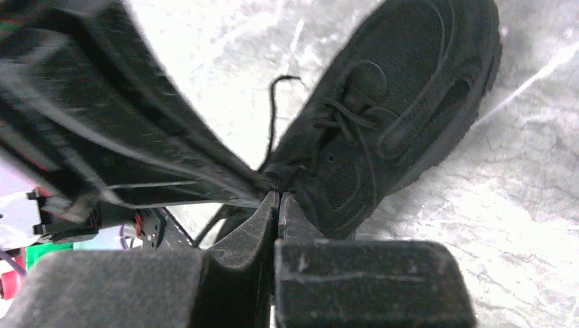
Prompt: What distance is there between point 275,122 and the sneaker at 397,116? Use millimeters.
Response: ~161 millimeters

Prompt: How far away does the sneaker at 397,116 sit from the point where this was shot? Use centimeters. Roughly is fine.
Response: 17 centimeters from the camera.

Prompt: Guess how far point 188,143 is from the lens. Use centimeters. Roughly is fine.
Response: Estimated at 14 centimeters.

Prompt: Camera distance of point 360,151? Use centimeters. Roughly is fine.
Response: 17 centimeters, roughly.

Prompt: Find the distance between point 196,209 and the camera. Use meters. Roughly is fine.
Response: The camera is 0.41 meters from point 196,209.

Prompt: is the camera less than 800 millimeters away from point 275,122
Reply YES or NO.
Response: YES

